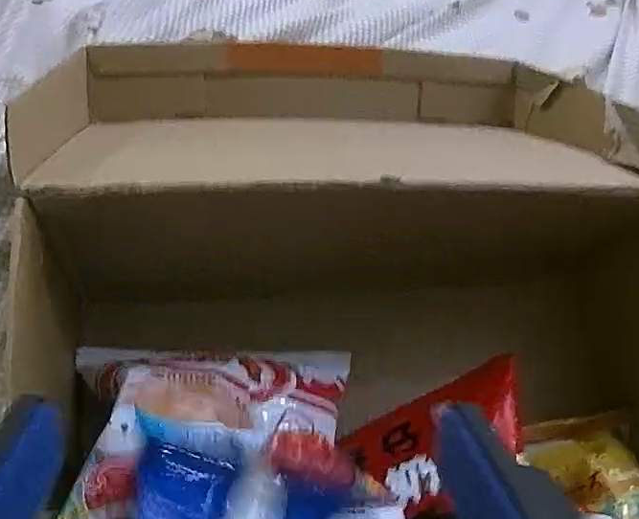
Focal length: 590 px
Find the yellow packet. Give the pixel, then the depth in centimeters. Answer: 598,482, 23 cm
